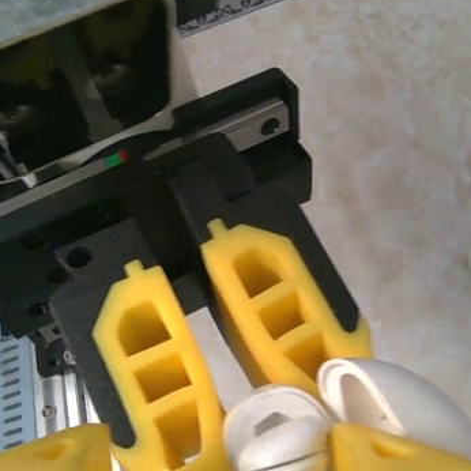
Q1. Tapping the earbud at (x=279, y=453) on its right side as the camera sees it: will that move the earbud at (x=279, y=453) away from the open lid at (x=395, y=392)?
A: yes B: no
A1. A: yes

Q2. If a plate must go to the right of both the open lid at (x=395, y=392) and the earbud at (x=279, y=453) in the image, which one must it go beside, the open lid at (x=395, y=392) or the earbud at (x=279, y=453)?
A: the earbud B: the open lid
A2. B: the open lid

